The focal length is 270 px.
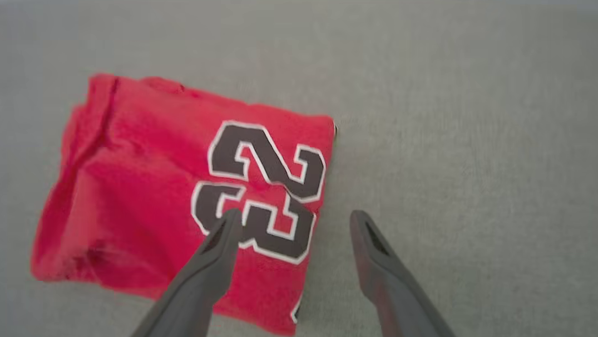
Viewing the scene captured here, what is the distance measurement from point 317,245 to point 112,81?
0.697ft

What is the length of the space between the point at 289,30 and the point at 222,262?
0.288m

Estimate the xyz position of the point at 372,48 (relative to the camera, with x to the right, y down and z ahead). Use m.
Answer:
(0.076, -0.125, 0.286)

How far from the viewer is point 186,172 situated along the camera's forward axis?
18.1cm

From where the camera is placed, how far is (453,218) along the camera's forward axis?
207 mm

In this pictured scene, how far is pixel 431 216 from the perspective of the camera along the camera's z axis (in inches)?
8.20

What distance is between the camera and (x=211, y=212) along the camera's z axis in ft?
0.553

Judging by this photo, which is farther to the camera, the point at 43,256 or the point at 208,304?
the point at 43,256

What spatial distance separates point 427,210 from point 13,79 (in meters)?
0.478

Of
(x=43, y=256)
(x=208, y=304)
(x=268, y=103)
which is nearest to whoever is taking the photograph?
(x=208, y=304)

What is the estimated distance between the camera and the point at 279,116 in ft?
0.686

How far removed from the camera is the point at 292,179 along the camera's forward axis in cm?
18.3

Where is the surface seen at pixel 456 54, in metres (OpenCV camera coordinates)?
(0.159, -0.115, 0.278)

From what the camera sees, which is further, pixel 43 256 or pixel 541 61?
pixel 541 61

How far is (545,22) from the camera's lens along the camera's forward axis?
304 mm

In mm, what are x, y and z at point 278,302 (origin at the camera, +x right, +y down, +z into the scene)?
(-12, 81, 166)

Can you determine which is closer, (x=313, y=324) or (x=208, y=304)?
(x=208, y=304)

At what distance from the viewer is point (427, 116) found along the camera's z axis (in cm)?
24.4

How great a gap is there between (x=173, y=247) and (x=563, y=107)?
344 millimetres

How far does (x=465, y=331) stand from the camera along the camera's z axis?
179 mm

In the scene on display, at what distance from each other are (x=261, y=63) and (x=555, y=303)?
0.308 meters

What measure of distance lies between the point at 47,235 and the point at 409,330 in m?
0.225

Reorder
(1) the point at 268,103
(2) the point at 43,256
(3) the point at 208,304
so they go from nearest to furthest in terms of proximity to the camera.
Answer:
(3) the point at 208,304, (2) the point at 43,256, (1) the point at 268,103
